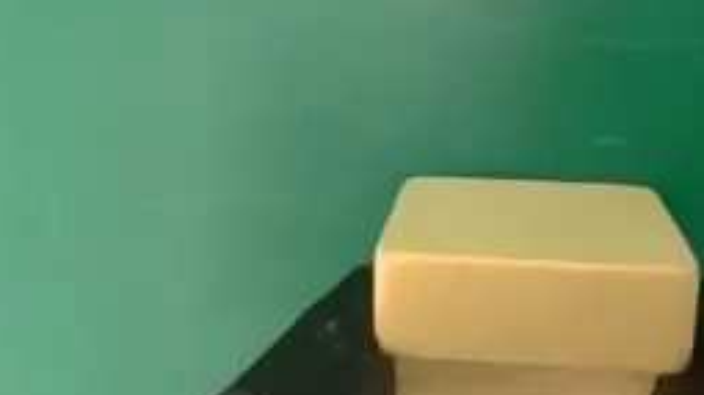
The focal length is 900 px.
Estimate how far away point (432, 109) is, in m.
0.099
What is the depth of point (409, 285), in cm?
8.4
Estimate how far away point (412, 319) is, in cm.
8.4
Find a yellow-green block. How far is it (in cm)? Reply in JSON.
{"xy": [536, 285], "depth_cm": 8.2}
